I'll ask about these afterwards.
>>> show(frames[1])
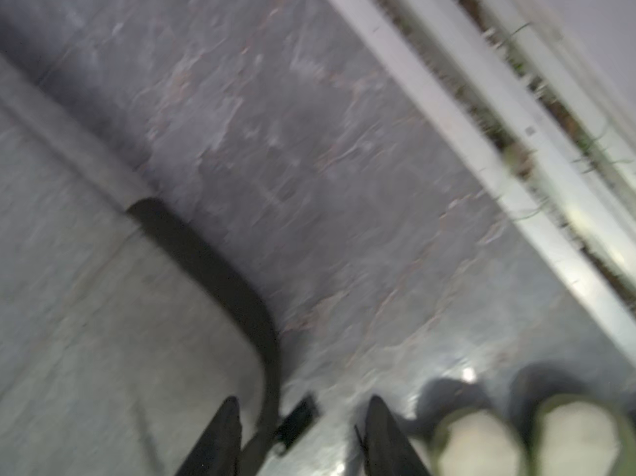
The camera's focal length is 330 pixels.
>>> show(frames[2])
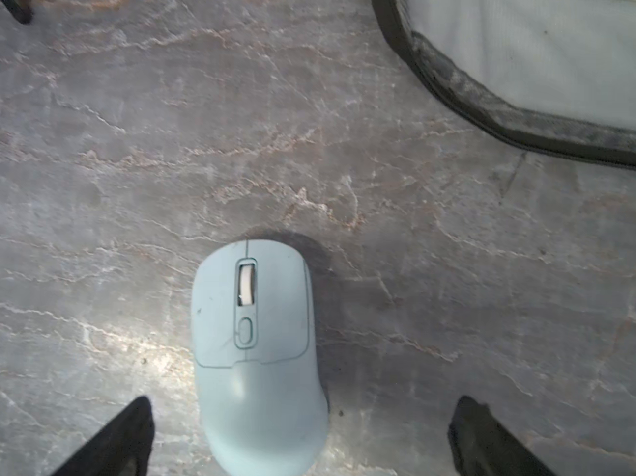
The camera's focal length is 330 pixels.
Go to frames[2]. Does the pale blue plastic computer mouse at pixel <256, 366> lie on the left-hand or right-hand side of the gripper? left
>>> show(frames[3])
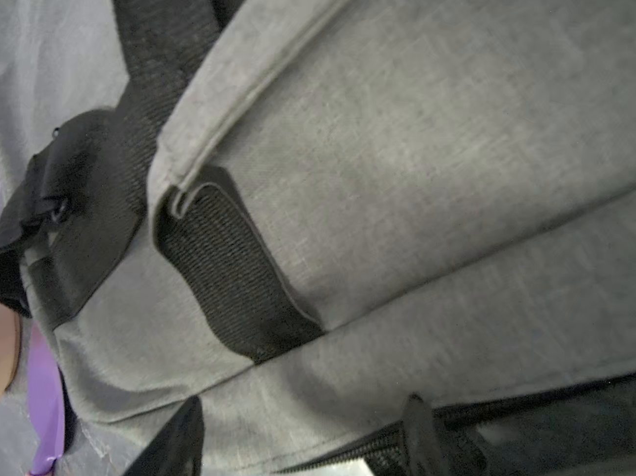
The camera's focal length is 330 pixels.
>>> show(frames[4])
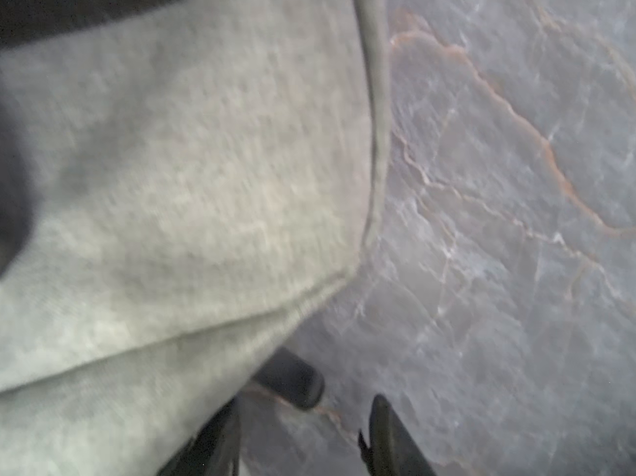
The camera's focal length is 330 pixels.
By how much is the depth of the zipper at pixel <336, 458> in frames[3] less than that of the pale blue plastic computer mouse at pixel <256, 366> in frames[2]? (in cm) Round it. 4
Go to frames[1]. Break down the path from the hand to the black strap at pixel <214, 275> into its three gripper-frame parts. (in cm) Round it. left: 3, up: 2, forward: 4
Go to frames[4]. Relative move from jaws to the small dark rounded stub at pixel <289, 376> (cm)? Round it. left: 0, up: 1, forward: 1
